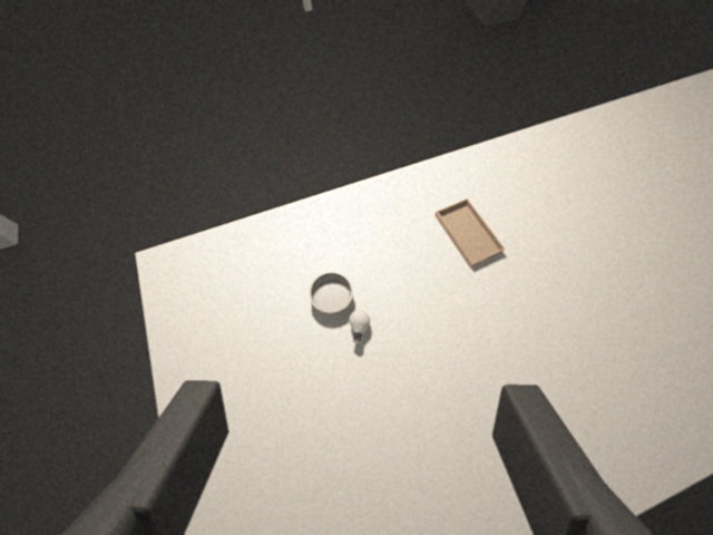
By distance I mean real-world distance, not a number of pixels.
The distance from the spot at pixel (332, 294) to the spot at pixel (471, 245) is 21.1 centimeters.
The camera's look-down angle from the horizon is 65°.
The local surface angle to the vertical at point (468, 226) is 90°.
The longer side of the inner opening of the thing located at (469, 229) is 9.1 centimeters.
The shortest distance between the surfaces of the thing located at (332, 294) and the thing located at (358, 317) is 1.1 centimeters.
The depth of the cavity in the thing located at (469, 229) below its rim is 1.0 centimeters.
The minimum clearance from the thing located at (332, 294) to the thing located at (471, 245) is 16.1 centimeters.
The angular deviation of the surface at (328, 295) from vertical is 90°.
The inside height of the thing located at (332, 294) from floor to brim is 1.6 centimeters.
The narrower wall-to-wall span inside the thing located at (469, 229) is 5.0 centimeters.
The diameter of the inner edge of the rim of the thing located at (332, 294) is 5.2 centimeters.
